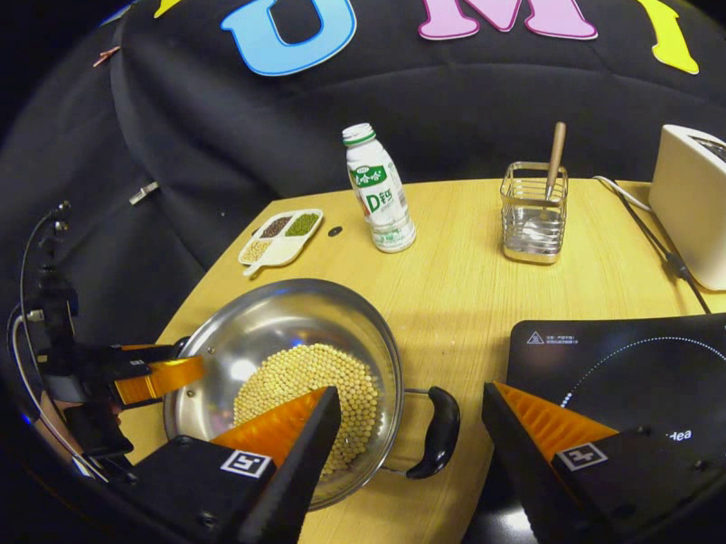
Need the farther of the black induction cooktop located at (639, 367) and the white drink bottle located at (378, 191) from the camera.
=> the white drink bottle
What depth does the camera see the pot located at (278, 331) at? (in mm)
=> 311 mm
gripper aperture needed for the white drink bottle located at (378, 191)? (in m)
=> 0.060 m
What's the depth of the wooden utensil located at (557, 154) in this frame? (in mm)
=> 317 mm
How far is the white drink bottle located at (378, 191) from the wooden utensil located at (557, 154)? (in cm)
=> 24.1 cm
